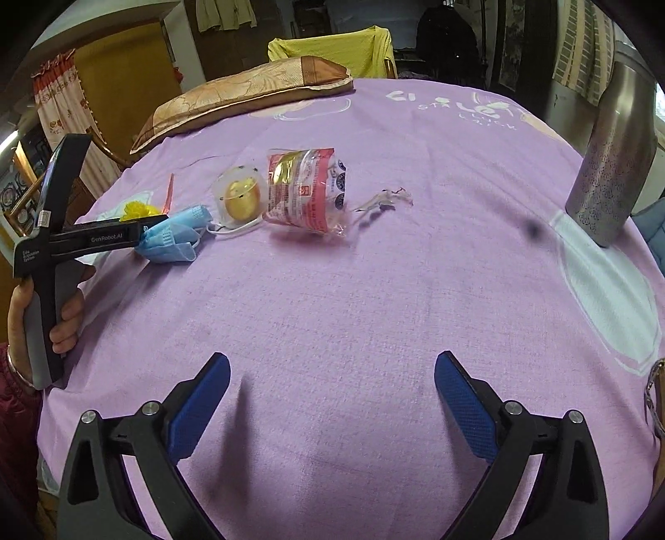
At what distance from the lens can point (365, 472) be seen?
9.3cm

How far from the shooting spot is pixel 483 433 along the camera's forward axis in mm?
62

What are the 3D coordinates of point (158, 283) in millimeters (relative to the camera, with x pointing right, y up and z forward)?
(-148, 0, 180)

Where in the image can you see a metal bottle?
[611, 175]

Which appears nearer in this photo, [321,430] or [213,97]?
[321,430]

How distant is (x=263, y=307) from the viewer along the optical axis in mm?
154

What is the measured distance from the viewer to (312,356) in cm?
13.2

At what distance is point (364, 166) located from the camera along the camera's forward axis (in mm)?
237

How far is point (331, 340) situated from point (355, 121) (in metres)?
0.333

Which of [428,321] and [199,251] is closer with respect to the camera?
[428,321]

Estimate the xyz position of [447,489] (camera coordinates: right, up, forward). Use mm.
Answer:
(52, -95, 80)

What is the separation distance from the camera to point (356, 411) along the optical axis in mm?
112

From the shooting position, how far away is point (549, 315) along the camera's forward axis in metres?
0.121

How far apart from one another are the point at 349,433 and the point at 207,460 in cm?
7.8

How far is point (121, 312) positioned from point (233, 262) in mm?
120

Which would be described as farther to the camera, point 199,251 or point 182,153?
point 182,153

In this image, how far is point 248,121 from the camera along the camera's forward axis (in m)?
0.419

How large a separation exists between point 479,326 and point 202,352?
16.5 cm
